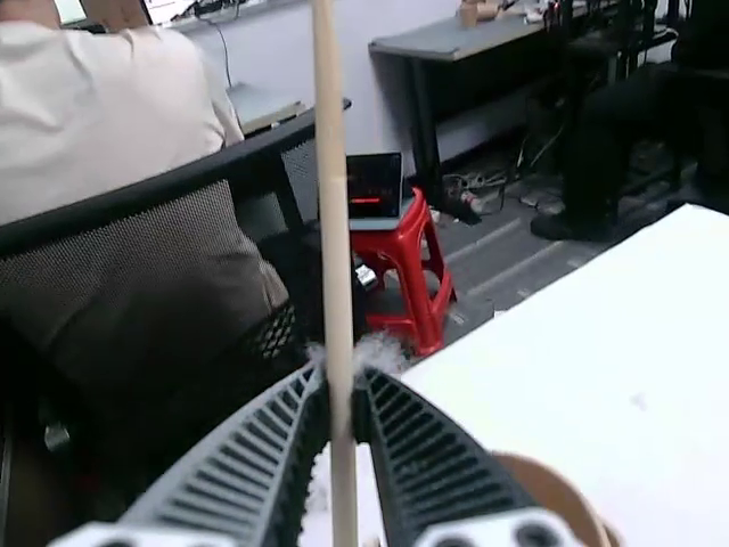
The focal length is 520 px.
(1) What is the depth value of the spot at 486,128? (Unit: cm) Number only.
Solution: 210.9
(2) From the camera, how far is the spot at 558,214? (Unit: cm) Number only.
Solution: 166.1
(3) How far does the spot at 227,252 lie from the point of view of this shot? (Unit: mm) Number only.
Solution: 605
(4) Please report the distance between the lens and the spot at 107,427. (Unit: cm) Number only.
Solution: 61.8
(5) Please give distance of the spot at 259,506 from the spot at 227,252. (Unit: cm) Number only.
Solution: 54.1
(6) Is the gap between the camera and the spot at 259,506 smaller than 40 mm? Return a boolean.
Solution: False
